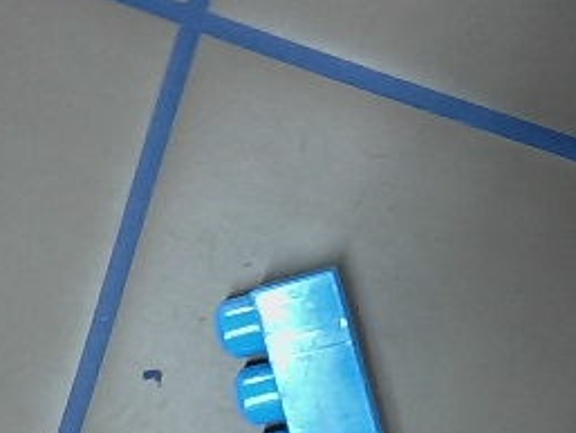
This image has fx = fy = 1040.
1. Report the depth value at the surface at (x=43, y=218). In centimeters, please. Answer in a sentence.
The distance between the lens and the surface at (x=43, y=218) is 48.7cm.
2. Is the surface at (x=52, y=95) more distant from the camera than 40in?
No
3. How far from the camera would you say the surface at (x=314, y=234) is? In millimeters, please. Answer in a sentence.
Looking through the camera, the surface at (x=314, y=234) is about 477mm away.
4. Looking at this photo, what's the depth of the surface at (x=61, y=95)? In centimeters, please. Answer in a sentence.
From the lens, the surface at (x=61, y=95) is about 48.4cm away.
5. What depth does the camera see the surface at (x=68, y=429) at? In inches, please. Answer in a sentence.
The surface at (x=68, y=429) sits 19.3in from the camera.
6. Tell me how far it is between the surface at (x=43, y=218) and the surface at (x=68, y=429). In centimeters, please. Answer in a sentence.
From the surface at (x=43, y=218) to the surface at (x=68, y=429) it is 9.9cm.
